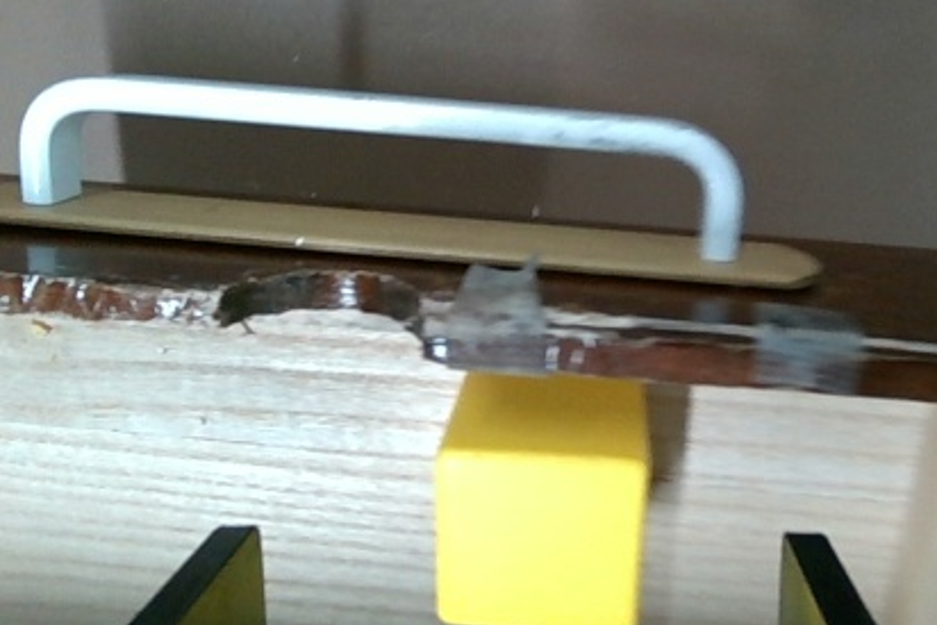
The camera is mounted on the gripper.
* **hand-cam up/down offset from the gripper's centerline to the white handle at [60, 110] (centimeters; count down as positive):** -8.3
* **forward gripper travel left to the yellow block at [544, 455] (centimeters):** 4.6
* **the yellow block at [544, 455] left/right from fingers (centimeters; use signs: + is right):** 0.1
* **the white handle at [60, 110] horizontal side vs hand:** left
* **fingers to the white handle at [60, 110] forward along the gripper's axis (centimeters):** 4.9
